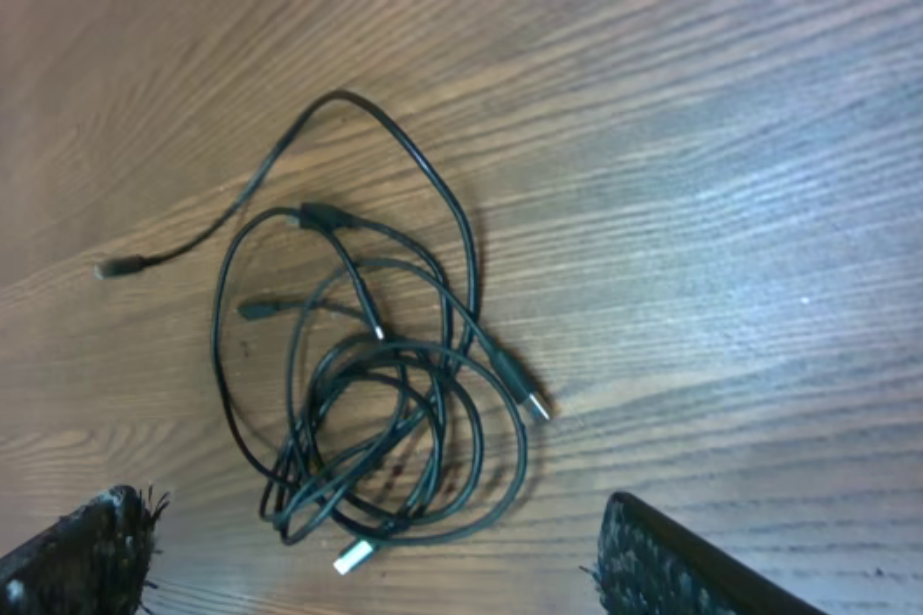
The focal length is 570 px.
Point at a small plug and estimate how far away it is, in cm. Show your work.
Location: (511, 369)
Endpoints: (496, 351), (546, 421)
Apparent span = sqrt((546 - 496)^2 + (421 - 351)^2) = 86 px
Physical span ≈ 3.9 cm
Distance from the camera = focal length * physical span / apparent span = 570 * 3.9 / 86 = 25.8 cm
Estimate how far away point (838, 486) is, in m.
0.202
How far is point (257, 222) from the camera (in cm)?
38.0
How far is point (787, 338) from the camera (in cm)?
21.1
